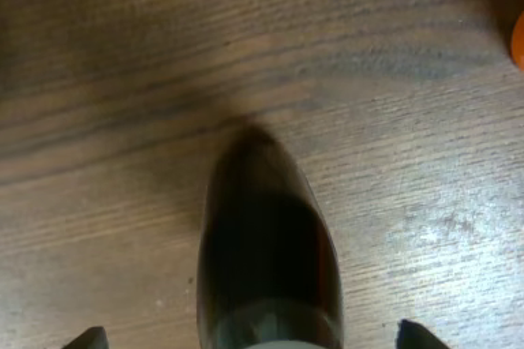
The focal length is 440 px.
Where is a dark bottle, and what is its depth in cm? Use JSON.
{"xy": [269, 278], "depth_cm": 8.5}
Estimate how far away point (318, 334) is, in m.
0.077
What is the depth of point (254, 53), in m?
0.144
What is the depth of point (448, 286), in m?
0.178
